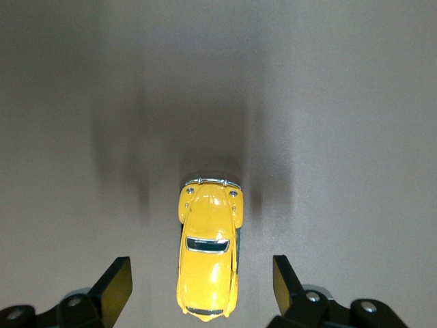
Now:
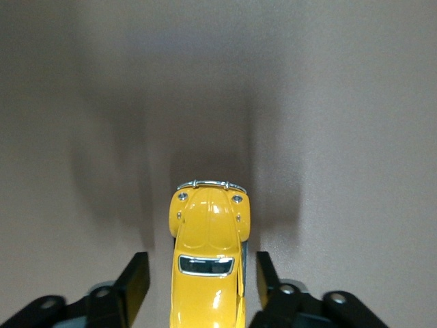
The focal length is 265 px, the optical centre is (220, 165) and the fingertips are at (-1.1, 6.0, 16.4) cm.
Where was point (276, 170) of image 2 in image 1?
[269, 167]
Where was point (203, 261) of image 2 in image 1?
[205, 242]
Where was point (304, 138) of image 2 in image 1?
[293, 141]
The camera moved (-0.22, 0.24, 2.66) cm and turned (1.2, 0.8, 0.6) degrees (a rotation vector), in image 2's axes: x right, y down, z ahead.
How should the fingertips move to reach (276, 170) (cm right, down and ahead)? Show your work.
Match in image 1: (269, 167)
Lens distortion: small
Corrected for the turn = (269, 167) rotated by (-1.2, -0.8, -0.6) degrees = (265, 172)
Shift in x = 265 - 276 = -11 px
Pixels from centre = 265 - 220 = 45 px
Depth = (focal length × move right - pixels from centre × move ahead) / shift = (265 × (-0.22) - 45 × 2.66) / (-11) = (-58.3 - 119.7) / (-11) = -178 / (-11) = 16.2 cm
Right of the camera = (x - centre x) × depth / focal length = (276 - 220) × 16.2 / 265 = 3.4 cm
Down from the camera = (y - centre y) × depth / focal length = (170 - 165) × 16.2 / 265 = 0.3 cm
Offset = (right, down, depth) - fingertips = (3.4, 0.3, 16.2) - (-1.1, 6.0, 16.4) = (4.5, -5.7, -0.2) cm
Between the fingers? no
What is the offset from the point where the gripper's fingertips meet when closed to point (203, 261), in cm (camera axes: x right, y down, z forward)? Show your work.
Match in image 1: (205, 242)
Lens distortion: small
Corrected for the turn = (205, 242) rotated by (-1.2, -0.8, -0.6) degrees = (202, 248)
Shift in y = 248 - 261 = -13 px
Pixels from centre = 248 - 165 = 83 px
Depth = (focal length × move down - pixels from centre × move ahead) / shift = (265 × 0.24 - 83 × 2.66) / (-13) = (63.6 - 220.78) / (-13) = -157.18 / (-13) = 12.1 cm
Right of the camera = (x - centre x) × depth / focal length = (203 - 220) × 12.1 / 265 = -0.8 cm
Down from the camera = (y - centre y) × depth / focal length = (261 - 165) × 12.1 / 265 = 4.4 cm
Offset = (right, down, depth) - fingertips = (-0.8, 4.4, 12.1) - (-1.1, 6.0, 16.4) = (0.3, -1.6, -4.3) cm
Between the fingers? no
